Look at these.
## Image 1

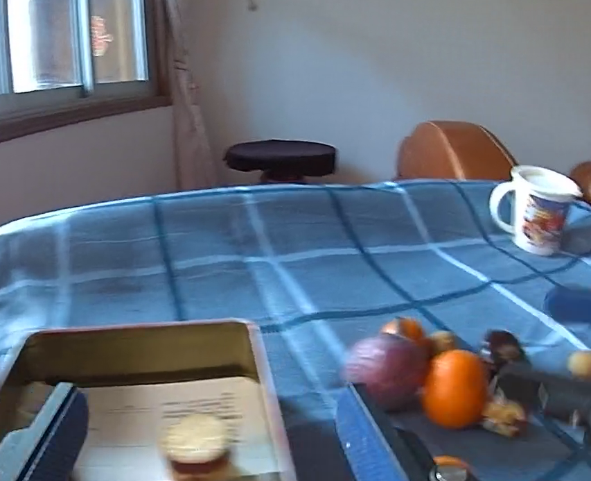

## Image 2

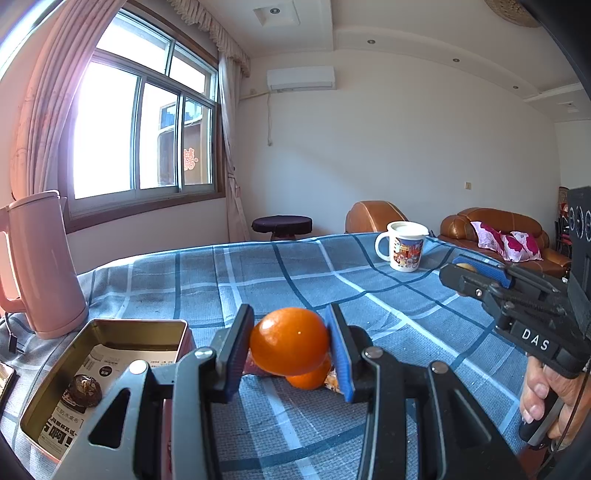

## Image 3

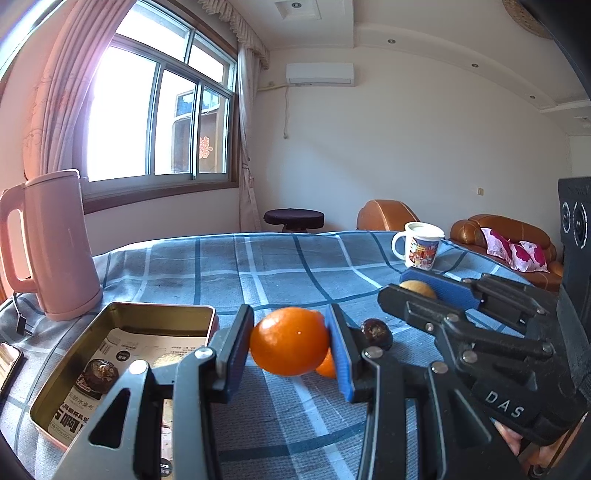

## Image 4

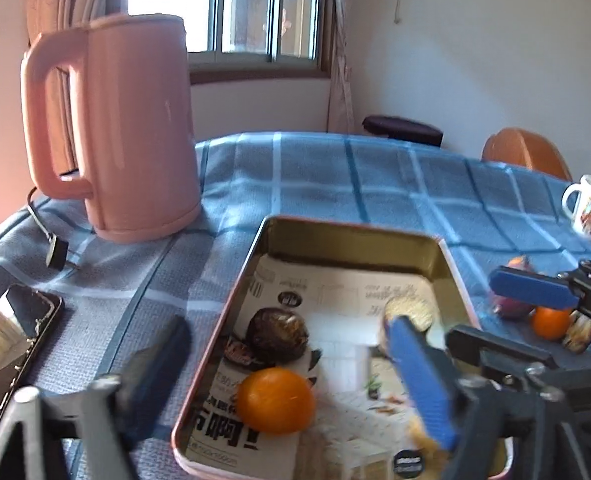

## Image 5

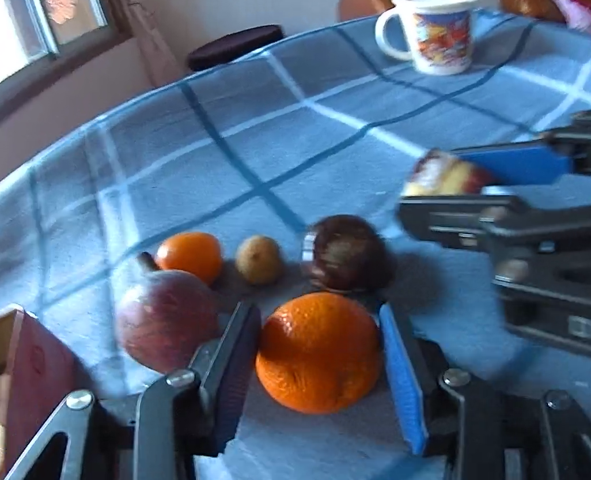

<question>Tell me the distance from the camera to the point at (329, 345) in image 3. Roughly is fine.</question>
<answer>10 cm</answer>
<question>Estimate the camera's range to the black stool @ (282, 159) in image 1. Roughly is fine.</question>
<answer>211 cm</answer>
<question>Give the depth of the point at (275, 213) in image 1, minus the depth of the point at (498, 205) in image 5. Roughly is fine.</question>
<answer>38 cm</answer>
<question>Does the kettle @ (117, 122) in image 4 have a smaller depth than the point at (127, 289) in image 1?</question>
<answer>yep</answer>
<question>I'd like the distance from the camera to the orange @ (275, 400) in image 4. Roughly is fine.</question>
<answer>13 cm</answer>
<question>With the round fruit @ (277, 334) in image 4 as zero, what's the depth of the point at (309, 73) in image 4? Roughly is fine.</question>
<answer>174 cm</answer>
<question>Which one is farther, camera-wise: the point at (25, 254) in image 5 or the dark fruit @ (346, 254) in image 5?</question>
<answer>the point at (25, 254) in image 5</answer>
